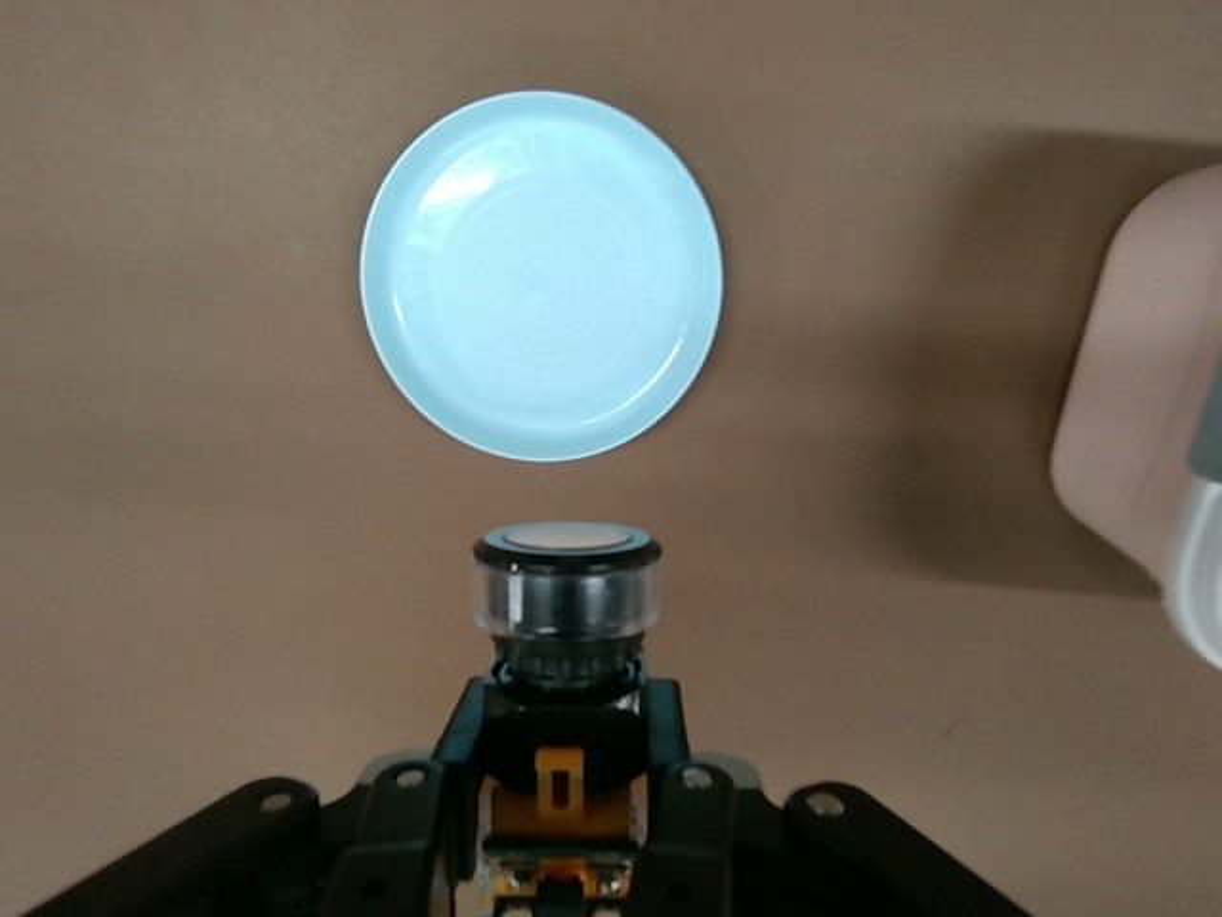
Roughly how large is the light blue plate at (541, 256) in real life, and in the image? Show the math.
Actual size ≈ 18.4 cm
Opposite edges: (541, 92), (541, 459)
Size in pixels = 459 − 92 = 367 px
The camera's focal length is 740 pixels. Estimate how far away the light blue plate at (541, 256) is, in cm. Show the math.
Depth = focal length × actual size / size in pixels = 740 × 18.4 / 367 = 37.1 cm
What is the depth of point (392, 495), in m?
0.432
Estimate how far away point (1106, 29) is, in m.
0.364
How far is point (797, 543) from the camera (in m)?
0.444
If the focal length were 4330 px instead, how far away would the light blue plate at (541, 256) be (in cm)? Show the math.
Depth = focal length × actual size / size in pixels = 4330 × 18.4 / 367 = 217.1 cm
